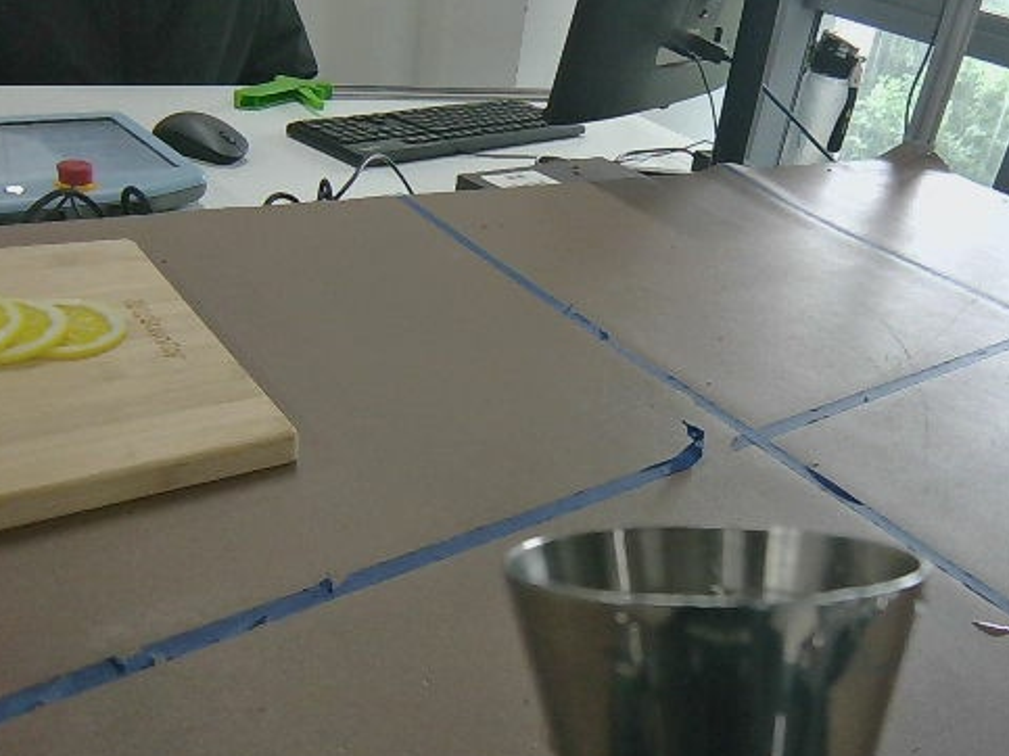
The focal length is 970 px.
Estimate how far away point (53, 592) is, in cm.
35.9
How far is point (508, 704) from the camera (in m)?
0.354
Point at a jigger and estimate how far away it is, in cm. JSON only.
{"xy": [715, 665], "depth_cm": 17.9}
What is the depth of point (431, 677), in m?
0.358
